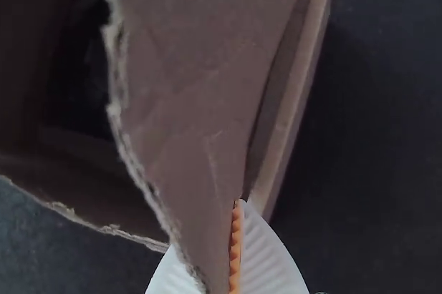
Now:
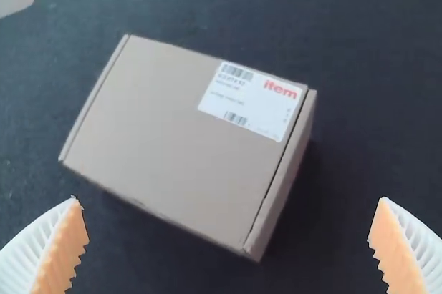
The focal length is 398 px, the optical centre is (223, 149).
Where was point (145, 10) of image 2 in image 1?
out of view
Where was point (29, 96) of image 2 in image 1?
out of view
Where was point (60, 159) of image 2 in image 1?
out of view
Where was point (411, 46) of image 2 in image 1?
out of view
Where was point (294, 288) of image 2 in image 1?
[321, 273]
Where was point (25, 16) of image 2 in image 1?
out of view
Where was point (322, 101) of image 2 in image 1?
out of view
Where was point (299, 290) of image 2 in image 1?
[330, 275]
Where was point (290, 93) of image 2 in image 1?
out of view
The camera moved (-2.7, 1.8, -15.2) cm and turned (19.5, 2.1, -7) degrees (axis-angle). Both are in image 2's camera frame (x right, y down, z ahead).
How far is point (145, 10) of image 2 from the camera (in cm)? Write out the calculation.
In image 1: out of view, so can't triangulate
Depth ≈ 45.6 cm
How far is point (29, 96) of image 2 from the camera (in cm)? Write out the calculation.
In image 1: out of view, so can't triangulate
Depth ≈ 44.5 cm
